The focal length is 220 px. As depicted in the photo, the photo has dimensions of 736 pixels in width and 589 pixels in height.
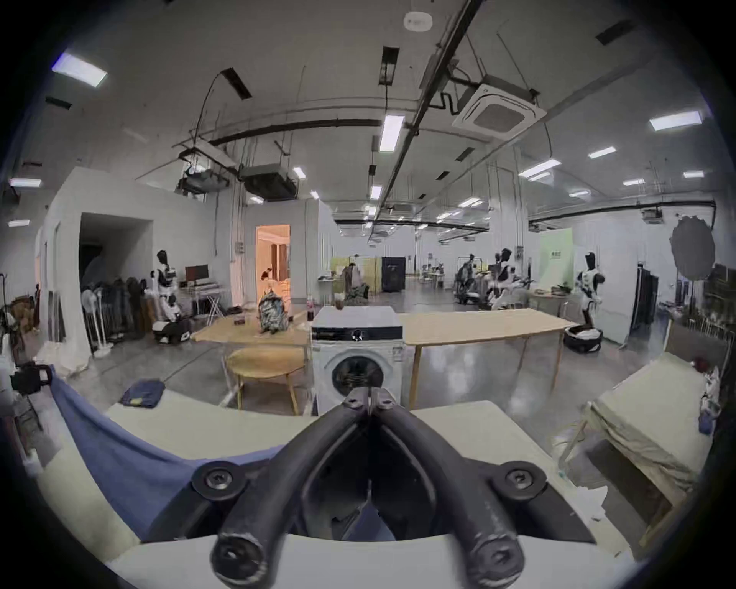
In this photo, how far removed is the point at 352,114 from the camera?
4.09m

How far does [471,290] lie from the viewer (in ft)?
20.95

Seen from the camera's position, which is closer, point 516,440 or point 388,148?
point 516,440

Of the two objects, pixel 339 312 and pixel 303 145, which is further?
pixel 303 145

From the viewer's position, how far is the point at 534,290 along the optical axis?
4.03 meters

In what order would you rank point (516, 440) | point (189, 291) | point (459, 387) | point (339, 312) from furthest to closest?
1. point (189, 291)
2. point (459, 387)
3. point (339, 312)
4. point (516, 440)

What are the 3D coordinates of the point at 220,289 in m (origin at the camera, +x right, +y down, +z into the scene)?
(-3.805, -0.137, 4.821)

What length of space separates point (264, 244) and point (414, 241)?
5.13m

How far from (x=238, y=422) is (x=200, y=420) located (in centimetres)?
19.8

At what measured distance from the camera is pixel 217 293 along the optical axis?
15.930 feet

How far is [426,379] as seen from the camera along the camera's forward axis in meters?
2.35

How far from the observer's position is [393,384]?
1.43 m

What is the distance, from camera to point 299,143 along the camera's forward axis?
5.67 m

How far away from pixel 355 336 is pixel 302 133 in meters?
6.60

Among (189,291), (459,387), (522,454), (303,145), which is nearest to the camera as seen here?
(522,454)

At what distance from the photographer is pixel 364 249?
7817 mm

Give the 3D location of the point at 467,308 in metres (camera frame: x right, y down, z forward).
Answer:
(2.768, 0.376, 5.693)

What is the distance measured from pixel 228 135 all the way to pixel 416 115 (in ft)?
11.47

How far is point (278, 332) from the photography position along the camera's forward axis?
1.54 m

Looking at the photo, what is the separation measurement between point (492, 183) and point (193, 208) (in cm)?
872.7

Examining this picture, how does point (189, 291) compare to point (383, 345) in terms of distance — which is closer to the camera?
point (383, 345)

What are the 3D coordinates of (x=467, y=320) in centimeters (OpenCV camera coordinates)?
(90.6, 23.4, 184.2)

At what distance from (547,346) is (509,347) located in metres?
0.76
